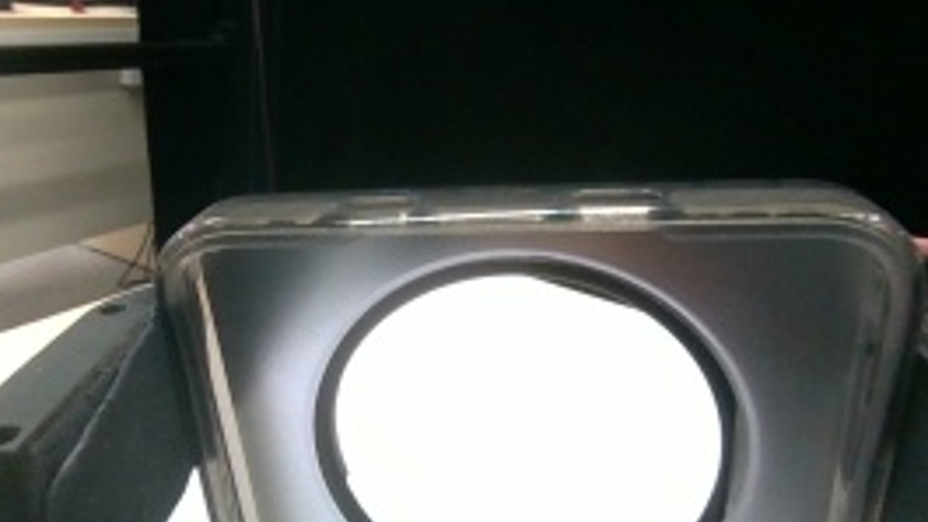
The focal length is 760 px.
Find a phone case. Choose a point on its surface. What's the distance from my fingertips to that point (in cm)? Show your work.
Where the fingertips would meet: pixel (500, 323), depth ~ 11.4 cm
Phone case: pixel (534, 446), depth ~ 8.9 cm
Ahead = object depth - fingertip depth = 8.9 - 11.4 = -2.5 cm
Right of the fingertips ~ 0.2 cm
Down from the fingertips ~ 1.3 cm
Straight-line distance = sqrt(ahead**2 + right**2 + down**2) = sqrt((-2.5)**2 + 0.2**2 + 1.3**2) = 2.8 cm
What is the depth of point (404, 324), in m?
0.083
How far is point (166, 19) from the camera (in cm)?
132.6
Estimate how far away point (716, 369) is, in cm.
8.0
